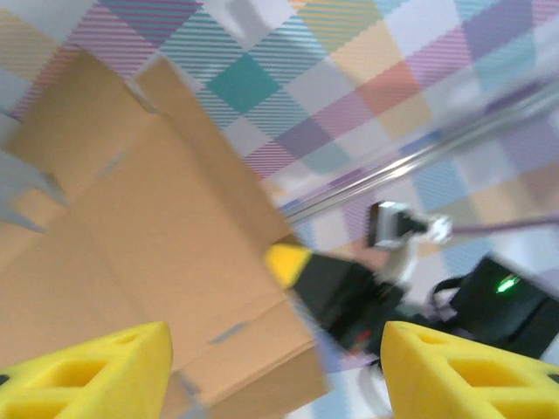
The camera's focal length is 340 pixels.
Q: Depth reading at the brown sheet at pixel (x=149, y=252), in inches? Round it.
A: 12in.
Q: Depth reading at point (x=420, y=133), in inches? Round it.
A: 28in.
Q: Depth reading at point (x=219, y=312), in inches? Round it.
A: 12in.
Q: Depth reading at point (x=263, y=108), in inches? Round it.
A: 23in.
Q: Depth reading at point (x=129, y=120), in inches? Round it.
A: 12in.
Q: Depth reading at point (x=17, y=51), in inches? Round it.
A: 18in.
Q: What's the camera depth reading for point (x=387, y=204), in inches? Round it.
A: 11in.
